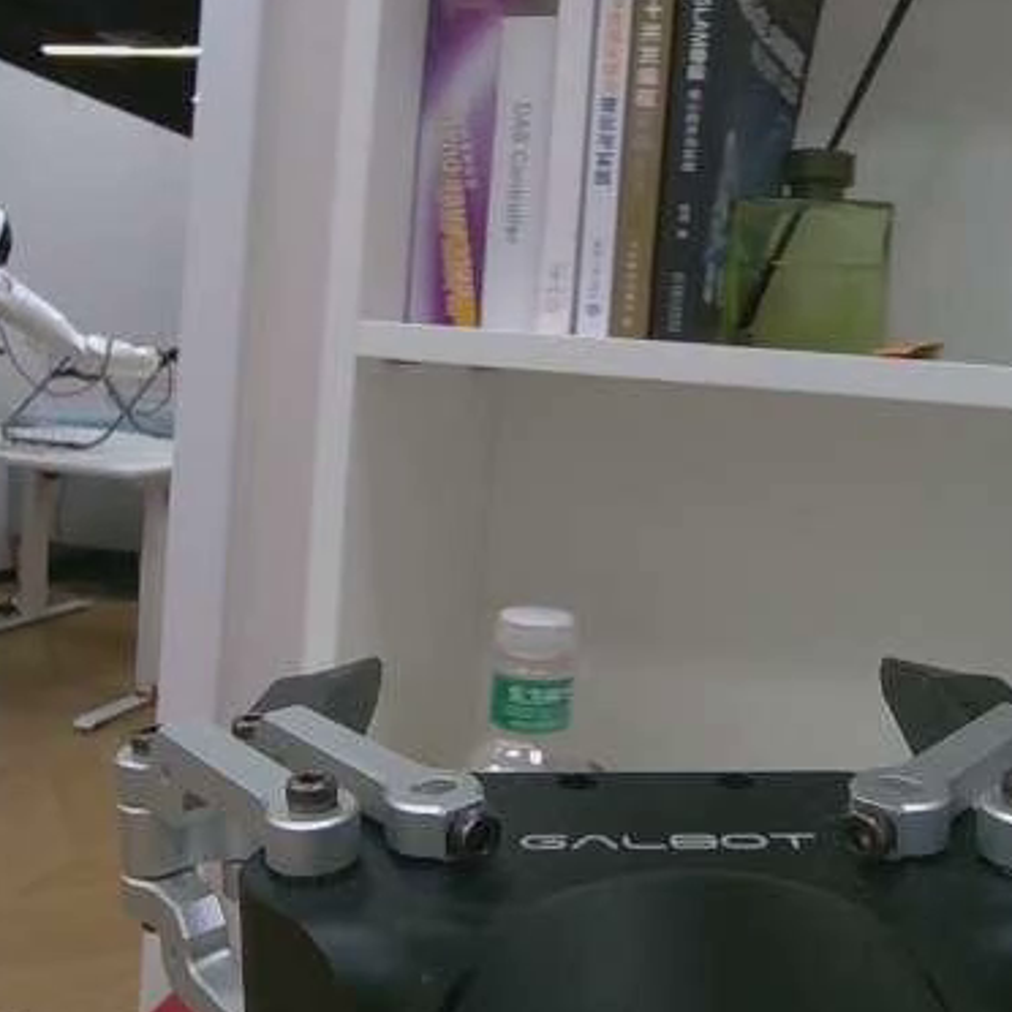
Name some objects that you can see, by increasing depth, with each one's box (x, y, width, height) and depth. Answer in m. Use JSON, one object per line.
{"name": "clear plastic water bottle", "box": [471, 607, 106, 166], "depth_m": 0.535}
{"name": "white book", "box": [482, 16, 76, 316], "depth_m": 0.570}
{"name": "green glass bottle", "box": [724, 150, 171, 204], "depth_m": 0.593}

